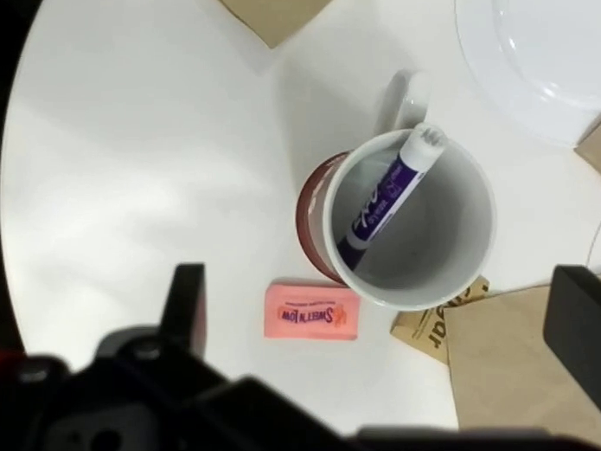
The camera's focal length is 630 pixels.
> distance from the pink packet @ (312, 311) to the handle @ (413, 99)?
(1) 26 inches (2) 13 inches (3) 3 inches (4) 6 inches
4
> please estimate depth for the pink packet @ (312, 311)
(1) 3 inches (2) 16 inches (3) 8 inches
2
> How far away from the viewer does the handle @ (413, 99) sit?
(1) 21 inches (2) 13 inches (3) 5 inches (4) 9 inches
2
